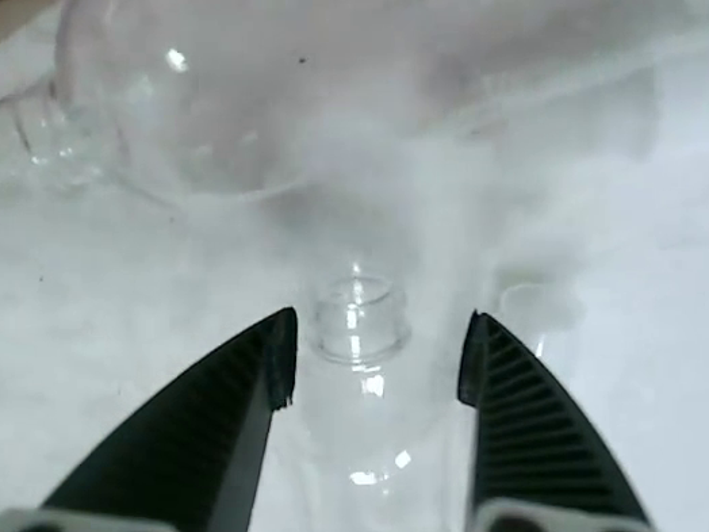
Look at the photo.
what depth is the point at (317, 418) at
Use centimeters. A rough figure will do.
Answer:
around 17 centimeters
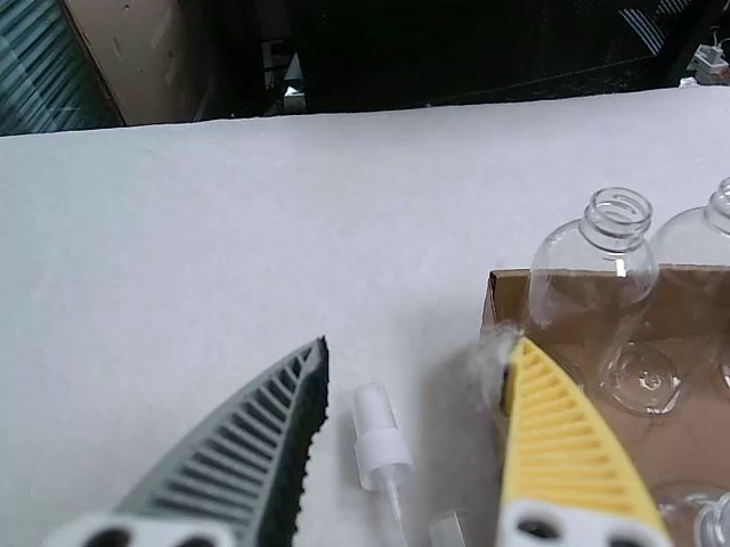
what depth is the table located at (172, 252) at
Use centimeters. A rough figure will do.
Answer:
around 29 centimeters
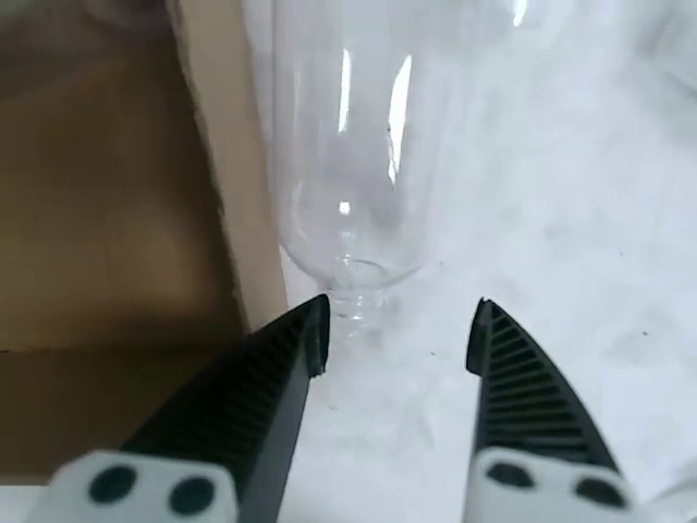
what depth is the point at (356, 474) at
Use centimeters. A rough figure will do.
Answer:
around 21 centimeters
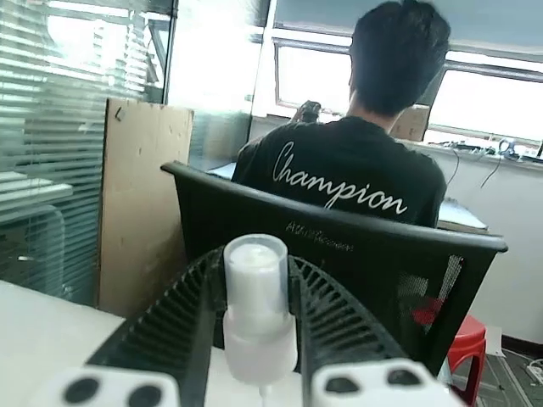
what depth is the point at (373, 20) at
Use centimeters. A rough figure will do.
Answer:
around 65 centimeters
